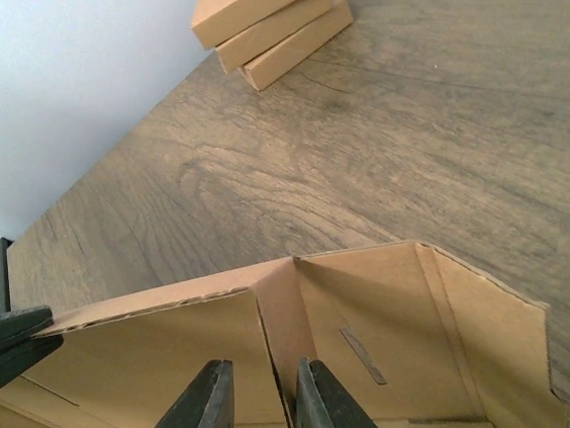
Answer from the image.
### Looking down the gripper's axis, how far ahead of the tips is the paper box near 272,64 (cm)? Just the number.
42.7

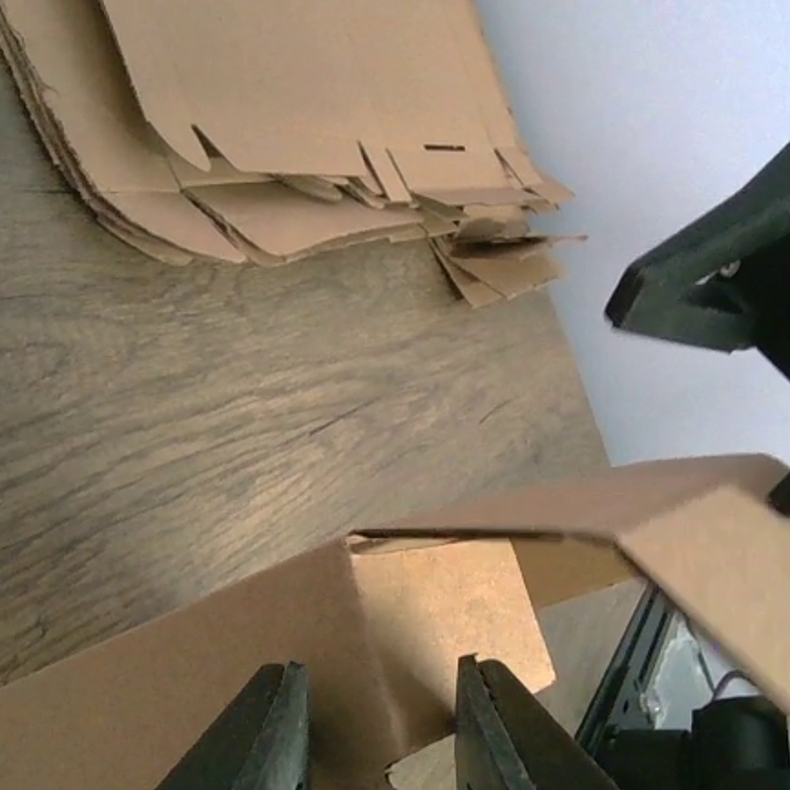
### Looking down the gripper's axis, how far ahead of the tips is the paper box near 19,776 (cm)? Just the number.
3.1

